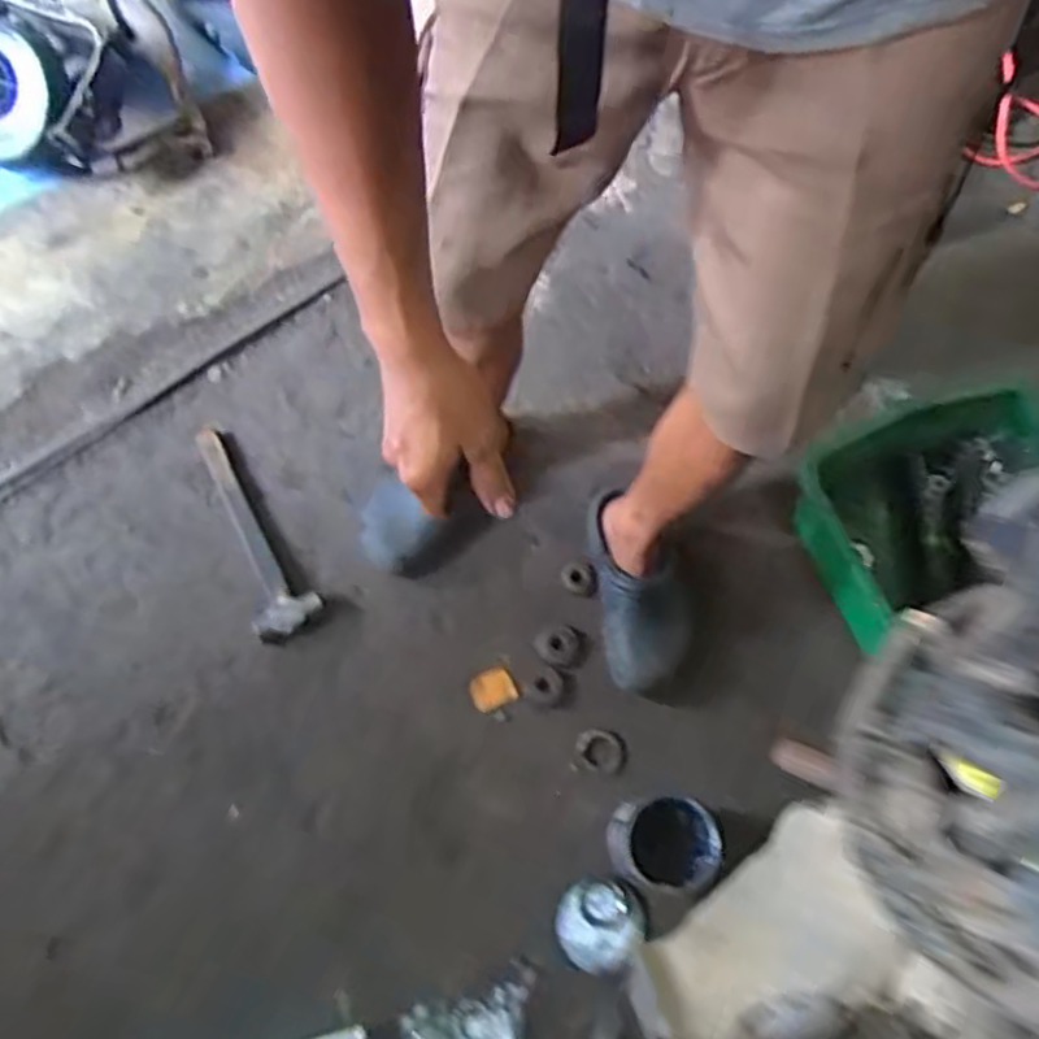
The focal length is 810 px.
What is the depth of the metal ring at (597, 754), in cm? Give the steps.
Opposite edges: (574, 751), (627, 751)
Physical size across the view ≈ 6.5 cm
Apparent size = 627 - 574 = 53 px
Distance = focal length * physical size / apparent size = 810 * 6.5 / 53 = 99.3 cm
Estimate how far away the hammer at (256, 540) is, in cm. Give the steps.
Opposite edges: (195, 439), (307, 623)
Physical size across the view ≈ 27.8 cm
Apparent size = sqrt((307 - 195)^2 + (623 - 439)^2) = 215 px
Distance = focal length * physical size / apparent size = 810 * 27.8 / 215 = 104.7 cm
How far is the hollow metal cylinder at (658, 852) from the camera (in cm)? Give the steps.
Opposite edges: (606, 845), (724, 845)
Physical size across the view ≈ 13.3 cm
Apparent size = 724 - 606 = 118 px
Distance = focal length * physical size / apparent size = 810 * 13.3 / 118 = 91.3 cm
